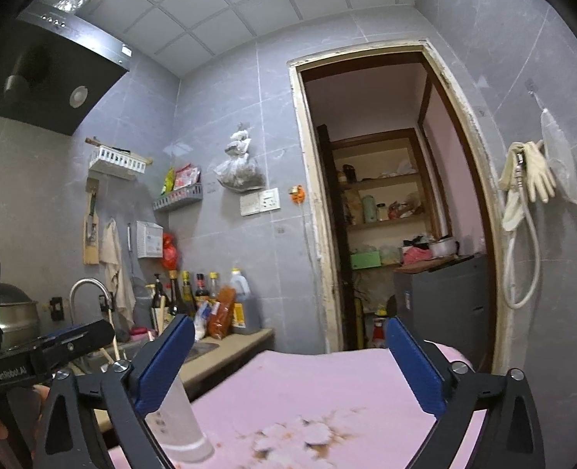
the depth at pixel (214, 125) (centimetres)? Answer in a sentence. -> The range from the camera to pixel (214, 125) is 109.0 cm.
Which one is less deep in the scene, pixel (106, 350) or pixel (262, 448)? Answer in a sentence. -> Out of pixel (106, 350) and pixel (262, 448), closest to the camera is pixel (262, 448).
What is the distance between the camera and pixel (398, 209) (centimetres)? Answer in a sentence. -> Pixel (398, 209) is at a depth of 196.8 cm.
